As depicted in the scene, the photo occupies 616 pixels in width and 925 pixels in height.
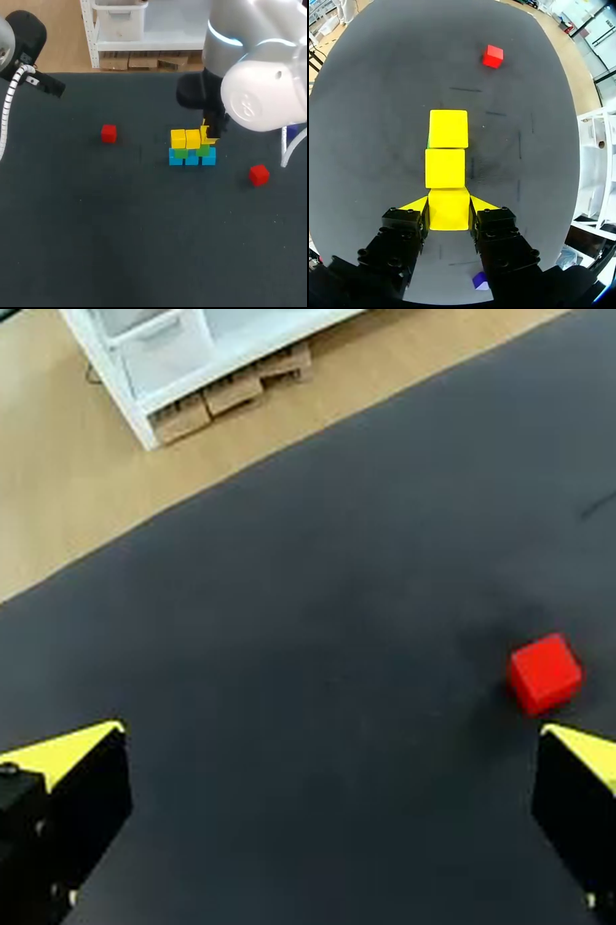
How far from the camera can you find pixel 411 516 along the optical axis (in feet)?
1.24

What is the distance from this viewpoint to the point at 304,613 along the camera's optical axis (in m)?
0.36

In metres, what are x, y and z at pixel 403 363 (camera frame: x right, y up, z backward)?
(0.272, 0.718, -1.480)

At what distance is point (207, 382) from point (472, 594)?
134.0cm

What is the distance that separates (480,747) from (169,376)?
1426 millimetres

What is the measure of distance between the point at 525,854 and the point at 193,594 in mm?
271

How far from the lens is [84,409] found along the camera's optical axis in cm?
172.8

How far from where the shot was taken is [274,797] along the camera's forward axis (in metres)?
0.31

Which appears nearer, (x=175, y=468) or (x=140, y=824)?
(x=140, y=824)

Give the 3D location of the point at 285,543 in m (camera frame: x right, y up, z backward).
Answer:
(-0.016, 0.051, -0.392)

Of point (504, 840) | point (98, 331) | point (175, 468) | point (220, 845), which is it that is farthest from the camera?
point (175, 468)

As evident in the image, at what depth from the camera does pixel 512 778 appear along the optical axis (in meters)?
0.28

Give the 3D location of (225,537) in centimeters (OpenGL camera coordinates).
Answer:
(-6.0, 5.7, -40.7)

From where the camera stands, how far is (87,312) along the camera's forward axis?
1148 mm

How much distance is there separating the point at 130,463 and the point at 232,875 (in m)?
1.45

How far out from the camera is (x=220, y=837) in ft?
1.01

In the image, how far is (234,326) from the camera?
57.91 inches

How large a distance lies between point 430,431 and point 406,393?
0.05 metres

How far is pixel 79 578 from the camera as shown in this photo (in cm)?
42.3

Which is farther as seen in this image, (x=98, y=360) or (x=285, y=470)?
(x=98, y=360)

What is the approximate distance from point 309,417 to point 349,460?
1.13 meters

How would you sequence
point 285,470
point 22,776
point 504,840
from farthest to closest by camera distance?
1. point 285,470
2. point 504,840
3. point 22,776

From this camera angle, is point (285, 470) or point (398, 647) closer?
point (398, 647)
